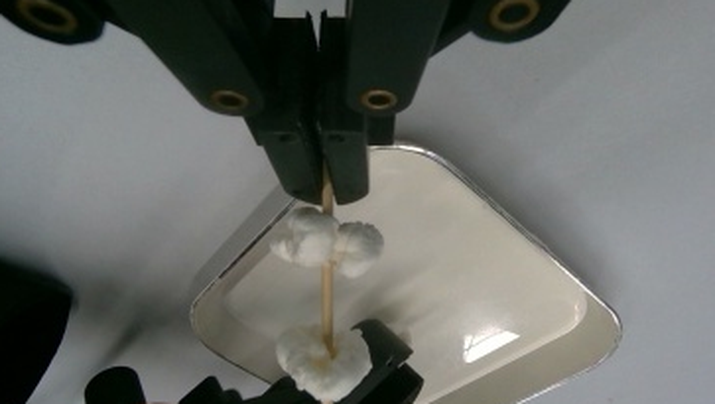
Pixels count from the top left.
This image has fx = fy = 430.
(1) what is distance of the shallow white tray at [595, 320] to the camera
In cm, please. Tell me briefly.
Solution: The depth is 18.3 centimeters.
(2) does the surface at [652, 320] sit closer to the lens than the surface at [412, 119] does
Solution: No.
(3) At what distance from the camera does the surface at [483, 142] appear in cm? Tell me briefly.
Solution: About 15.1 centimeters.
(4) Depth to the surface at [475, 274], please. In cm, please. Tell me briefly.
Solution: It's 18.5 centimeters away.
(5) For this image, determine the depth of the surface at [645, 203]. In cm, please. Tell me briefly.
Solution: It's roughly 15.7 centimeters from the lens.
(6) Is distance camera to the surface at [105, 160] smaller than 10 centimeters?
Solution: No.
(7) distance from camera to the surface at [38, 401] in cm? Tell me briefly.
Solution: Around 29.9 centimeters.
